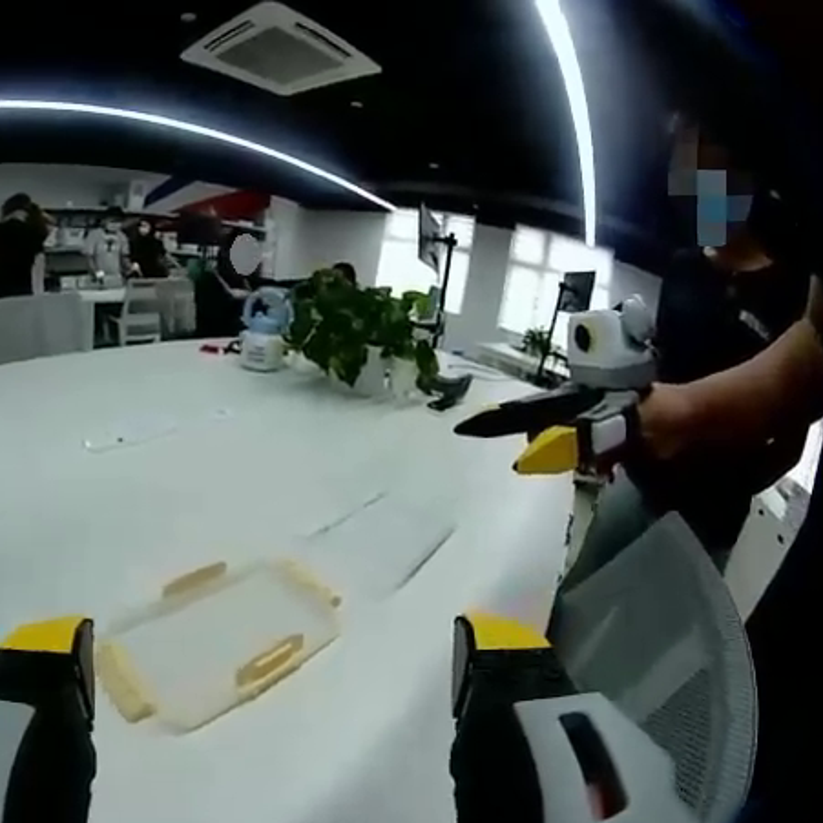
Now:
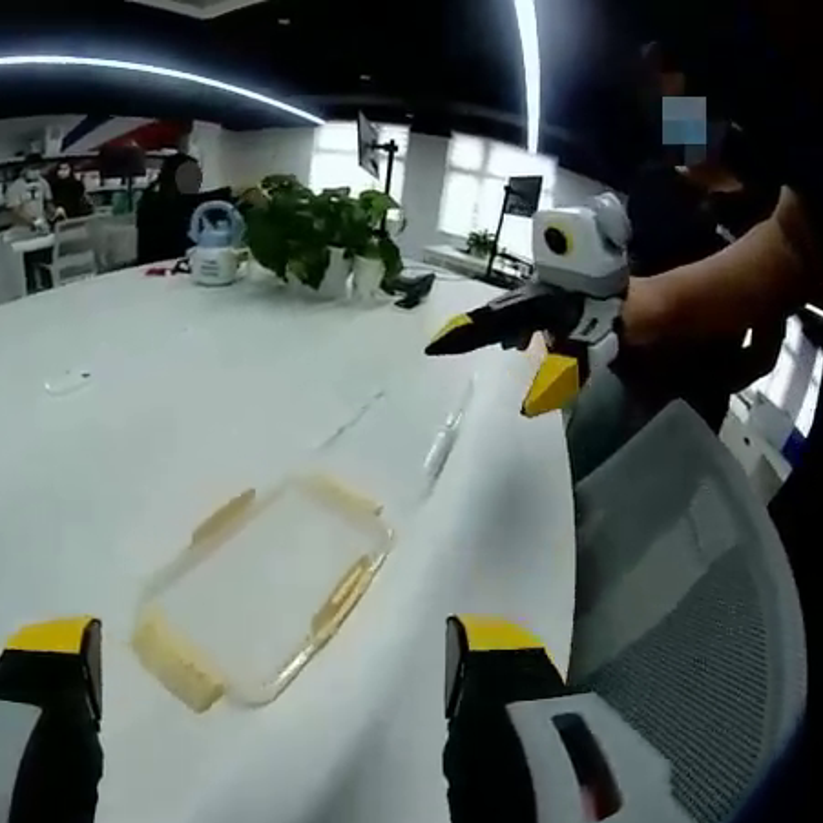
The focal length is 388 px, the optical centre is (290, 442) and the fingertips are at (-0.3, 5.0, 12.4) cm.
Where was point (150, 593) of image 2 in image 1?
[120, 629]
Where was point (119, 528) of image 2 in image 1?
[110, 572]
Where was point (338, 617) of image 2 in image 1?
[265, 680]
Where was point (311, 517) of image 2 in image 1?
[273, 598]
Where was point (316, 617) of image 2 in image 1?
[240, 673]
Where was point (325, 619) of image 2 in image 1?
[249, 677]
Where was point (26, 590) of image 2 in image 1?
[24, 600]
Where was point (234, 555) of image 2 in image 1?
[196, 614]
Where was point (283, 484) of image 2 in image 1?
[256, 566]
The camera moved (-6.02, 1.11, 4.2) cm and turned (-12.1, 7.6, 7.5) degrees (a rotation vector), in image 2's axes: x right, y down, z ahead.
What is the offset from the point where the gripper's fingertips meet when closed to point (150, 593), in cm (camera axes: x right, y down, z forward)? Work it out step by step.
Same point in image 1: (120, 629)
Lens distortion: too large to triangulate
Depth by eye ~ 22.2 cm
Right of the camera ~ -8.9 cm
Down from the camera ~ 9.6 cm
From the fingertips = (right, down, depth) - fingertips = (-8.9, 9.6, 22.2) - (-0.3, 5.0, 12.4) = (-8.6, 4.6, 9.8) cm
Between the fingers? no
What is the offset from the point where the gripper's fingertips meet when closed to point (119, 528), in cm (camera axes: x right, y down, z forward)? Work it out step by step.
Same point in image 1: (110, 572)
Lens distortion: too large to triangulate
Depth by eye ~ 26.3 cm
Right of the camera ~ -12.7 cm
Down from the camera ~ 6.3 cm
From the fingertips = (right, down, depth) - fingertips = (-12.7, 6.3, 26.3) - (-0.3, 5.0, 12.4) = (-12.4, 1.3, 13.9) cm
Between the fingers? no
